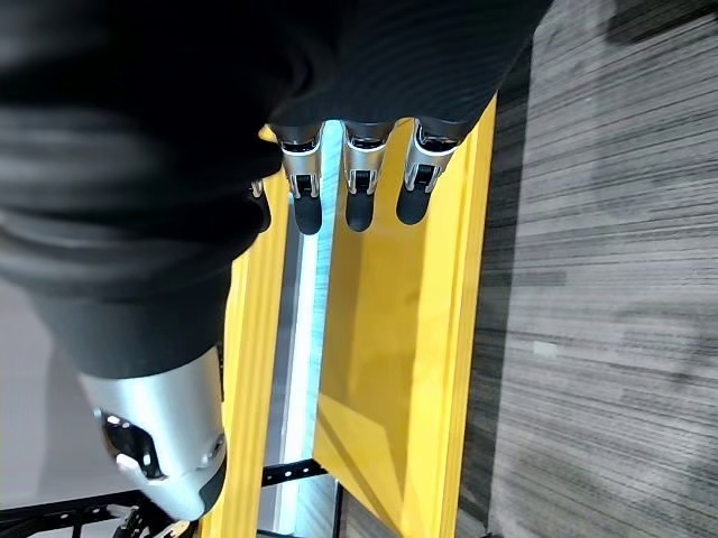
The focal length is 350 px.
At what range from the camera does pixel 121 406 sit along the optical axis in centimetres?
6.6

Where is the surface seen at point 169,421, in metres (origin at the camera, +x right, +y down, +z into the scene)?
(-0.034, 0.027, 0.070)

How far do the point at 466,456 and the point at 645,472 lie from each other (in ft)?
0.82

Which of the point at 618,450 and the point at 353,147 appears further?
the point at 618,450

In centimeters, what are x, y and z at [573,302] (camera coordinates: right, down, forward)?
(30.7, 2.1, 46.7)

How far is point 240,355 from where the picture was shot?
0.28 m

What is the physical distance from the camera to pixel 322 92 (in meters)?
0.07

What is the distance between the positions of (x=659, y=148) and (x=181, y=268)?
0.54 m

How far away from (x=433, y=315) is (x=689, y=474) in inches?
12.09

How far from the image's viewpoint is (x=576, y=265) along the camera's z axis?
46.6 centimetres

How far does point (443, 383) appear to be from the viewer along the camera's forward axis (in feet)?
1.46

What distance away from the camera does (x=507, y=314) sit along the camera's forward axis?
1.781ft

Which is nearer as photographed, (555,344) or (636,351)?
(636,351)

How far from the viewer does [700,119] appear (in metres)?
0.37

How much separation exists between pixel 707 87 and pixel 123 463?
0.58 meters

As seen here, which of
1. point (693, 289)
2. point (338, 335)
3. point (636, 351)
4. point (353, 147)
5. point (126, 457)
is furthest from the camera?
point (338, 335)

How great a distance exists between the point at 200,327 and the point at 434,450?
460mm

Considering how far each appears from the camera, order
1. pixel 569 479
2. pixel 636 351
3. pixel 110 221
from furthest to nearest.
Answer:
pixel 569 479
pixel 636 351
pixel 110 221

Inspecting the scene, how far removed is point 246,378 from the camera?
28.5 cm

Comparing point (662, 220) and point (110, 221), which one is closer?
point (110, 221)

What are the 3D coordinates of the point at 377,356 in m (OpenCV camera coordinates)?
(0.058, 0.113, 0.558)

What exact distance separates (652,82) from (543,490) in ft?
1.74

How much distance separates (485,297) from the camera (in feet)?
1.89
